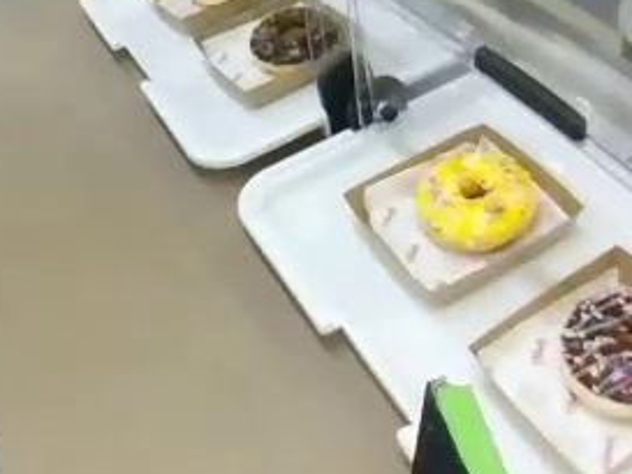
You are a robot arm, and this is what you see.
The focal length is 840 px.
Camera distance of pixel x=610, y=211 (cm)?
~65.0 centimeters
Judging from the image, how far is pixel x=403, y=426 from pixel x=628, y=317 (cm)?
~16.7 centimeters
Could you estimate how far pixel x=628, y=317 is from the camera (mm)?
~542 millimeters
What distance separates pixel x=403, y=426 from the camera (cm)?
~56.1 centimeters
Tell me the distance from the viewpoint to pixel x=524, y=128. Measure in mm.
~729 millimeters
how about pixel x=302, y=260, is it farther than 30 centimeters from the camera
yes
